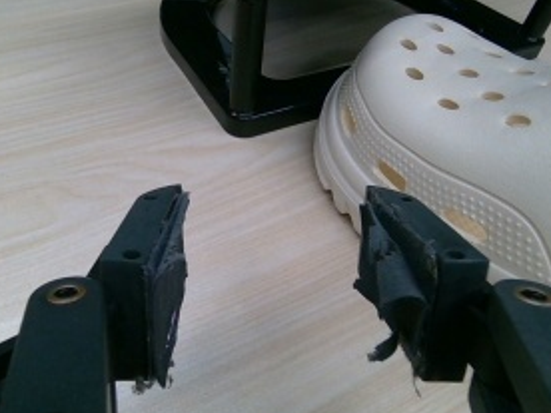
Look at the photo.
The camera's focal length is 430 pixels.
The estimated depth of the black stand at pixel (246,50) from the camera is 218 mm.
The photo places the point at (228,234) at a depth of 201 mm.
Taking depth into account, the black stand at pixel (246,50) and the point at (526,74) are 123 mm apart.
